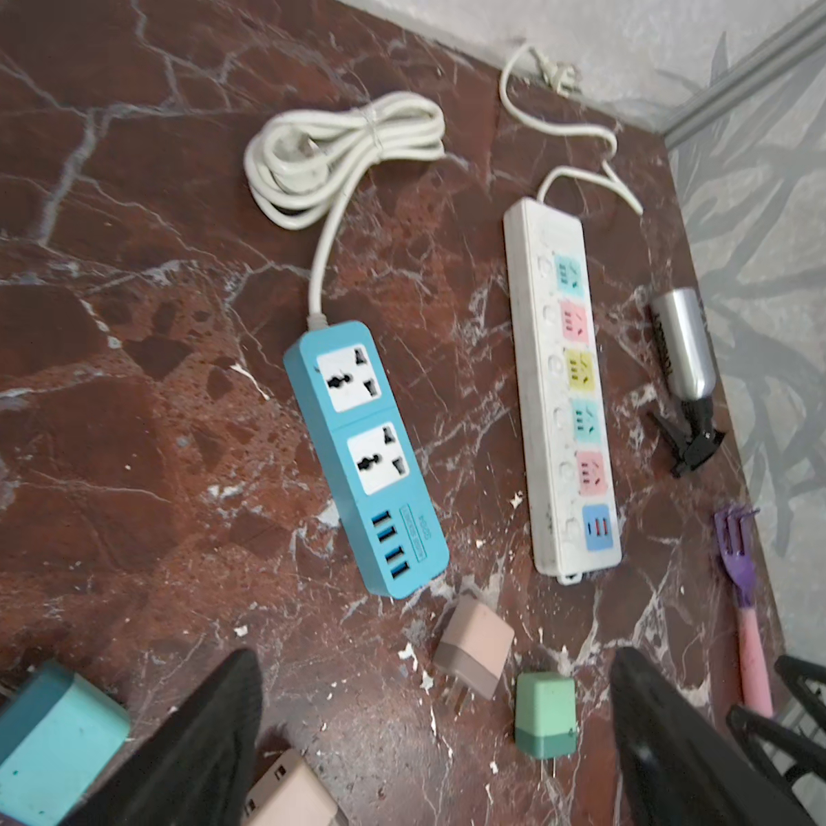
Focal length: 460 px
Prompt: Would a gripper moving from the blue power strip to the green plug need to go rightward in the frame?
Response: yes

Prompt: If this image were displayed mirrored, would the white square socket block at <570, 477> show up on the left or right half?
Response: left

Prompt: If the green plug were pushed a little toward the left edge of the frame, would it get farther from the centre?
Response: no

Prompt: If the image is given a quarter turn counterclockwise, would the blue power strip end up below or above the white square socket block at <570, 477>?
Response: below

